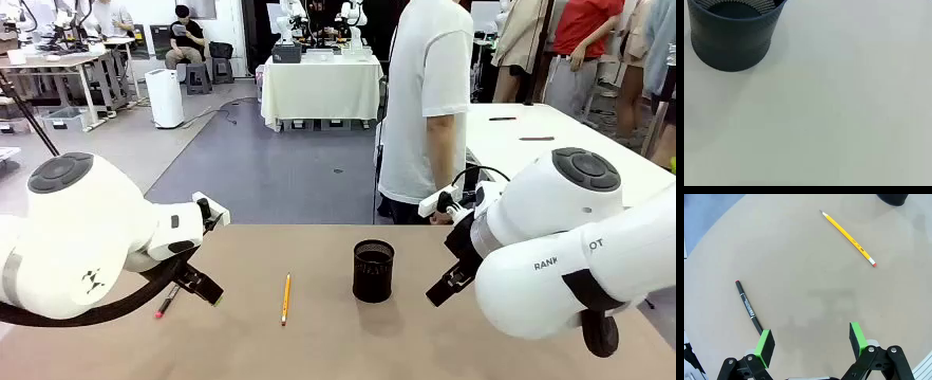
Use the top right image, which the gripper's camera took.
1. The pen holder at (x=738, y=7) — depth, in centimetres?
29.2 cm.
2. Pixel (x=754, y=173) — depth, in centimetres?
25.4 cm.
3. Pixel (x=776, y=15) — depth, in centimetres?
21.1 cm.
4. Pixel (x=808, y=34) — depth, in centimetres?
31.3 cm.
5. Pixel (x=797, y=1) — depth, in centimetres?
32.2 cm.
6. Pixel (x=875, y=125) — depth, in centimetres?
30.5 cm.
